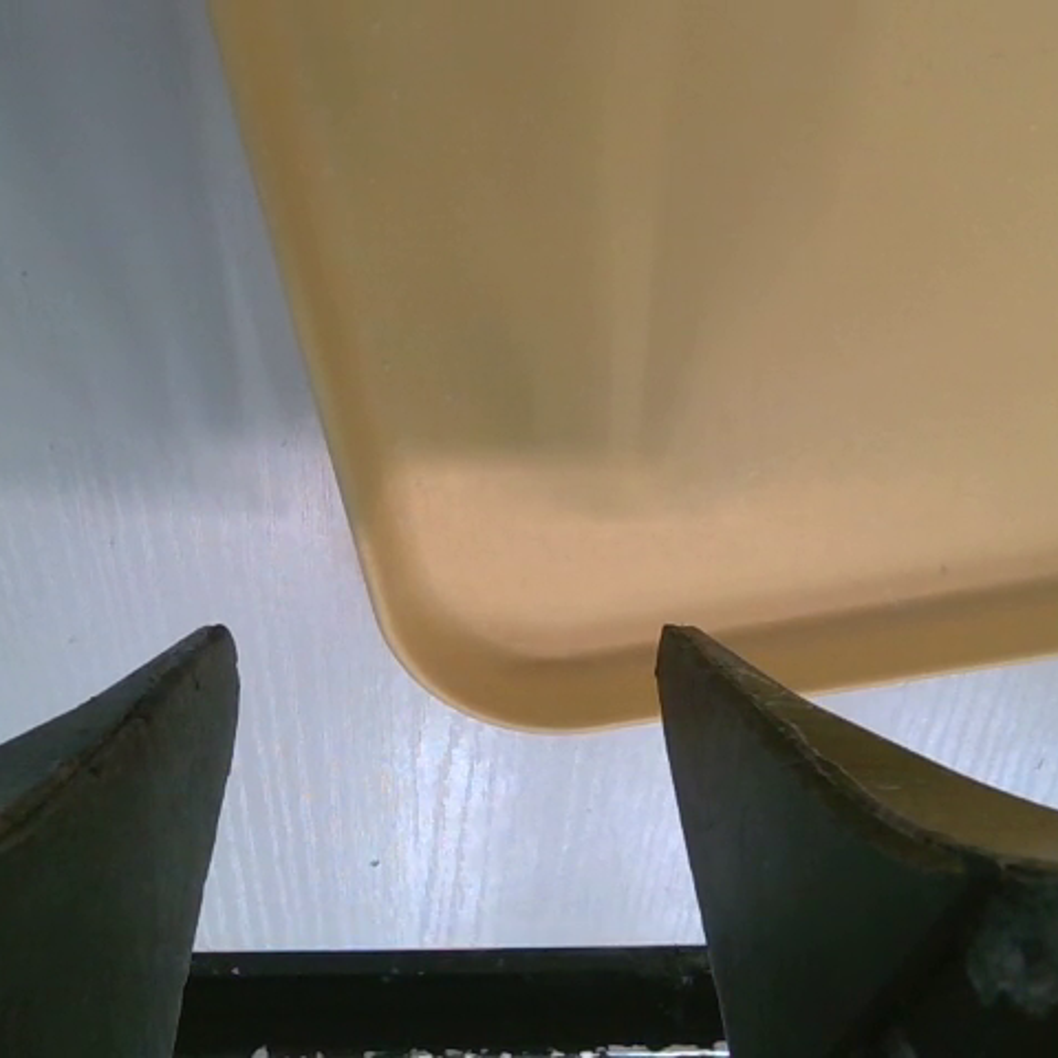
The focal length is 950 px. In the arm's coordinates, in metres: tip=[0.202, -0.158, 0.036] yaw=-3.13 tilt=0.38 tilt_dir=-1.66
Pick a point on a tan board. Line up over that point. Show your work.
Tan board: at (838, 309)
Going straight down, the gripper lands at: (441, 552)
Offset right in the picture ≈ 0.066 m
Offset up in the picture ≈ 0.045 m
Picture right, in the arm's axes = (cos(yaw), sin(yaw)) = (cos(-3.13), sin(-3.13)) = (-1.000, -0.012)
Picture up, in the arm's axes = (-sin(yaw), cos(yaw)) = (0.012, -1.000)
Move = offset right · picture right + offset up · picture up = 0.066 · (-1.000, -0.012) + 0.045 · (0.012, -1.000) = (-0.065, -0.046) m
Goal = tip + move = (0.202, -0.158) + (-0.065, -0.046) = (0.137, -0.204) m
Length of the move = √((-0.065)² + (-0.046)²) = 0.080 m
Lined up to begin with (within 0.02 m)? 0.080 ≥ 0.02, so no
